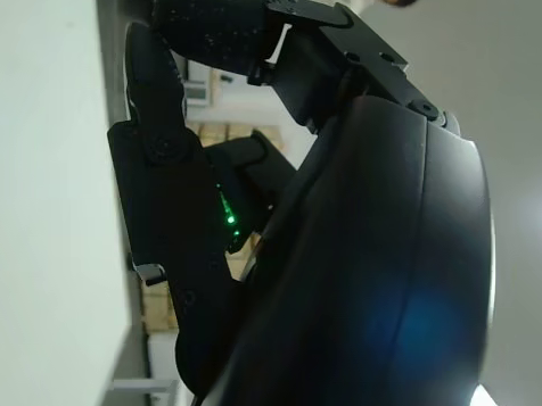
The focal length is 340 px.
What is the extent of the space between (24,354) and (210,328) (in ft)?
1.33

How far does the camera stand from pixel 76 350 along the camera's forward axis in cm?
48.7

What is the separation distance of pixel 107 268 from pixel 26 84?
0.36 meters

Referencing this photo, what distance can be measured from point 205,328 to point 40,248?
1.307ft

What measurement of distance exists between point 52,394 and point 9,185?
0.899 ft

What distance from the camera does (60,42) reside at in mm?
395

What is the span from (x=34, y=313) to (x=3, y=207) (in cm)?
13.5

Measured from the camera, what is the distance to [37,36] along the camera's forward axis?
1.123 feet

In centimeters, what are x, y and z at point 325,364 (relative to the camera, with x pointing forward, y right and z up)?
(5.1, 0.8, -2.3)

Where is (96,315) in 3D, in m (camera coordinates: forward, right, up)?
(0.552, -0.283, -0.182)

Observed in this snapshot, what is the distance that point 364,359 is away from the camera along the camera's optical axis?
0.05m

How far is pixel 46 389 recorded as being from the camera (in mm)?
405

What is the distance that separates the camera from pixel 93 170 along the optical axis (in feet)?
1.70

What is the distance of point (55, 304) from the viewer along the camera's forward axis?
0.42 metres

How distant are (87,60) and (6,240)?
0.962ft

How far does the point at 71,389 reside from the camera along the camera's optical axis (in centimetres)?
47.5

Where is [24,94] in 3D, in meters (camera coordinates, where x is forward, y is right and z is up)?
(0.330, -0.256, 0.112)

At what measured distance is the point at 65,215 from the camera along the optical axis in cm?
43.2
